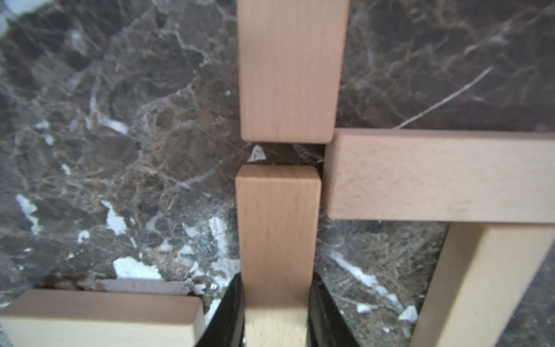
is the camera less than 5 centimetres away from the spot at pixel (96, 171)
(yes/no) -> No.
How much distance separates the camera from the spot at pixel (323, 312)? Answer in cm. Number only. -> 7
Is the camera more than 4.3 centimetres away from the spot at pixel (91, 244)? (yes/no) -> Yes.
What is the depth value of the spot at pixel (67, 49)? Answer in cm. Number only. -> 7
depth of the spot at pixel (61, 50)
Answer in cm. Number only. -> 7
